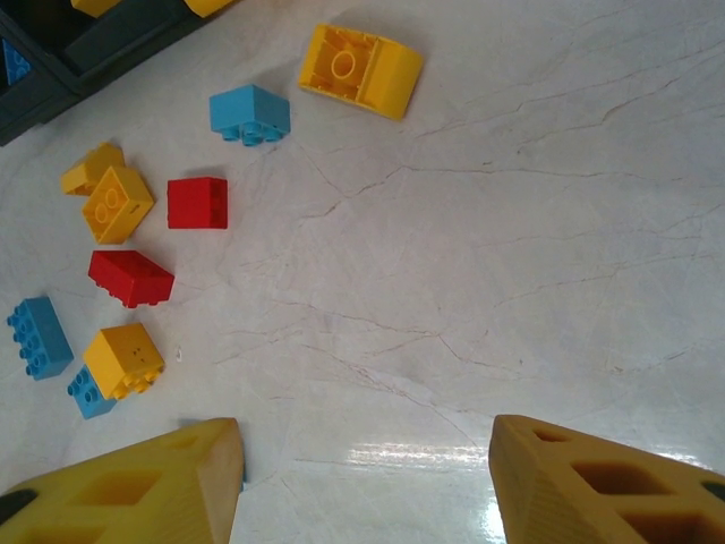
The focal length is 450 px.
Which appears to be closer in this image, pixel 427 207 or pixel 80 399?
pixel 427 207

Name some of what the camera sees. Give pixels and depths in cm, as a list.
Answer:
- red brick (197, 204): 27.5 cm
- yellow brick (361, 70): 21.5 cm
- blue brick (249, 115): 23.1 cm

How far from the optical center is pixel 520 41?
0.644ft

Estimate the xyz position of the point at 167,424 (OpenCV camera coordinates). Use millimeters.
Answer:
(-139, 110, 323)

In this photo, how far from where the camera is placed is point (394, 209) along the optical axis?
229 millimetres

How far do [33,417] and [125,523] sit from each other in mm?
461

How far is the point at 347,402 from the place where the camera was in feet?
0.816

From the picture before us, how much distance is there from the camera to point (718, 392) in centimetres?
16.9

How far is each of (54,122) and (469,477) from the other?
41.4 centimetres

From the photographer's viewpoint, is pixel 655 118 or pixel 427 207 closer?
pixel 655 118

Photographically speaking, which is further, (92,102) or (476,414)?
(92,102)

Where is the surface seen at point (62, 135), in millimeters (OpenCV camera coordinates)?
(-245, -115, 367)

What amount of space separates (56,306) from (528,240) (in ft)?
1.279

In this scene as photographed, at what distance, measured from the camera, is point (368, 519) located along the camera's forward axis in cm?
24.6

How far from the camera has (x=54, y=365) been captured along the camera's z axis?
36.5cm

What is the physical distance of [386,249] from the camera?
232mm

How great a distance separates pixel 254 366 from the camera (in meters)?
0.280

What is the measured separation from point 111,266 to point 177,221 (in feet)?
0.184
